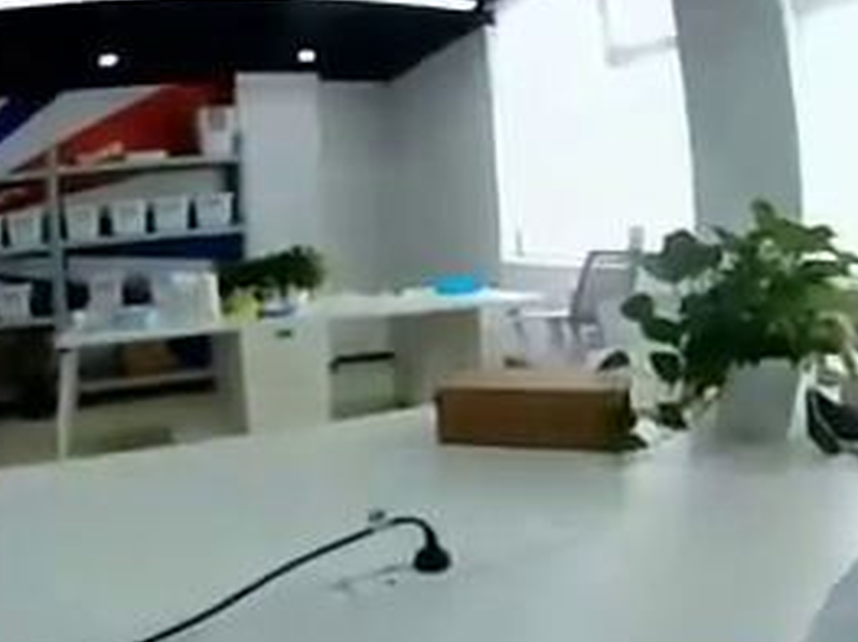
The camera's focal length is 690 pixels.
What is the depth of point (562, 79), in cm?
397.1
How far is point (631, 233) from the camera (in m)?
3.557
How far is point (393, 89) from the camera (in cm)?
598.2
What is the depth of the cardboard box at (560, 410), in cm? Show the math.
True size ≈ 28.3 cm
Edges: (438, 410), (631, 410)
Size in pixels = 631 - 438 = 193 px
Distance from the camera = focal length · true size / size in pixels = 690 · 28.3 / 193 = 101.2 cm
